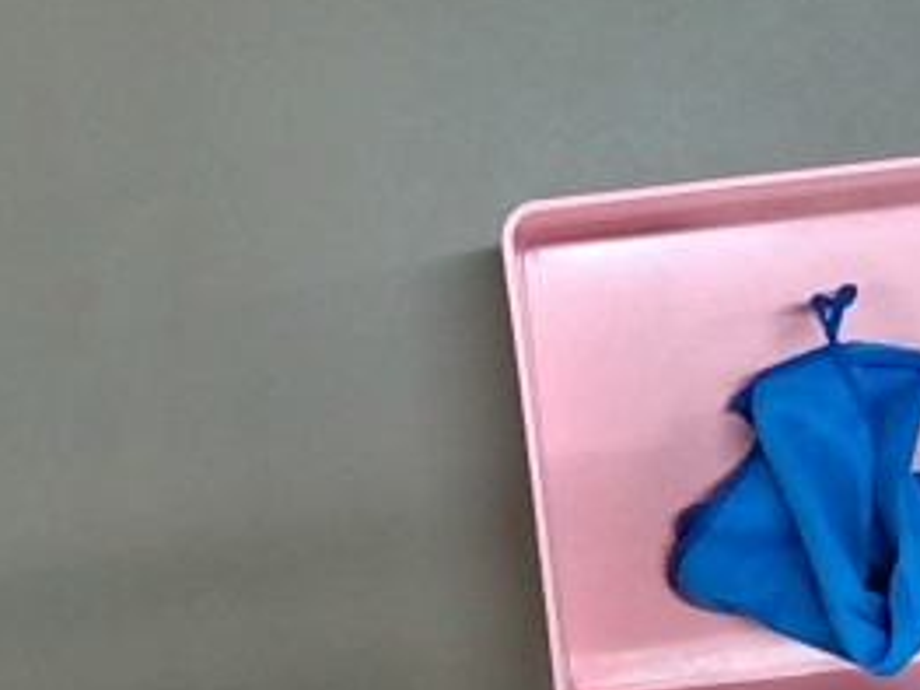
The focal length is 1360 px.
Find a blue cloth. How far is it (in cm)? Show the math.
Location: (823, 544)
Opposite edges: (787, 632), (911, 350)
Apparent span = sqrt((911 - 787)^2 + (632 - 350)^2) = 308 px
Physical span ≈ 13.7 cm
Depth = focal length * physical span / apparent span = 1360 * 13.7 / 308 = 60.5 cm
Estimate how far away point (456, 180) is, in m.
0.62
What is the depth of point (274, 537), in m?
0.64
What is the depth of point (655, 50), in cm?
61.2
